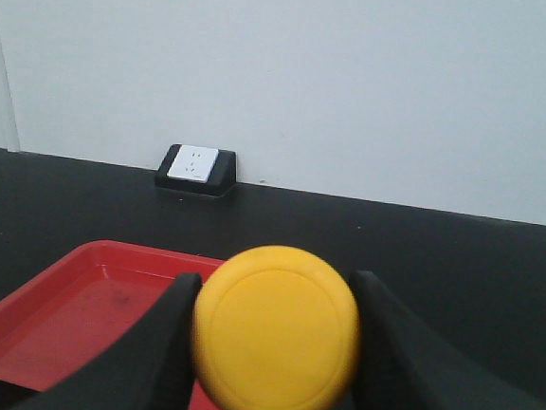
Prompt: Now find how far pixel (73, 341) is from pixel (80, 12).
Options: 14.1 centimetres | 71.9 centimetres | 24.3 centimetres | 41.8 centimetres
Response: 71.9 centimetres

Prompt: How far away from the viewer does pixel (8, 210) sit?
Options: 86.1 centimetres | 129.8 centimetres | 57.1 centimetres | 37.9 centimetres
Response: 86.1 centimetres

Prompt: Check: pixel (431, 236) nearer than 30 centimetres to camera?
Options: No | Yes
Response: No

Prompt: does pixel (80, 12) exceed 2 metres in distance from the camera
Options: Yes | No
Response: No

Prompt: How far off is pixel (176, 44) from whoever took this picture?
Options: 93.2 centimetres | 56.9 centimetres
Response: 93.2 centimetres

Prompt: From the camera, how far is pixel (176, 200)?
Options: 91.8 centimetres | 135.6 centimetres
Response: 91.8 centimetres

